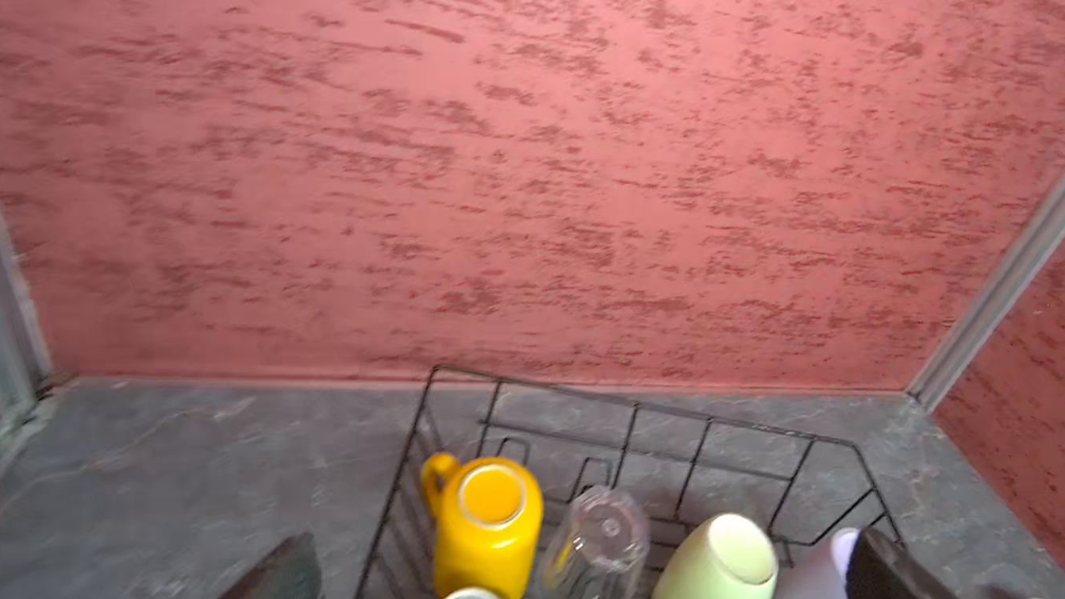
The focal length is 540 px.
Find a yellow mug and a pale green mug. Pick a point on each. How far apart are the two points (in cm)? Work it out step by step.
Yellow mug: pixel (484, 496), depth ≈ 41.1 cm
Pale green mug: pixel (711, 595), depth ≈ 40.8 cm
Gap across the image ≈ 18.7 cm
Depth gap = 41.1 − 40.8 = 0.3 cm
Total distance = √(gap across the image² + depth gap²) = √(18.7² + 0.3²) = 18.7 cm
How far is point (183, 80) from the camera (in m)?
0.440
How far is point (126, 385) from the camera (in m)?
0.547
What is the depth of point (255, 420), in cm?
55.2
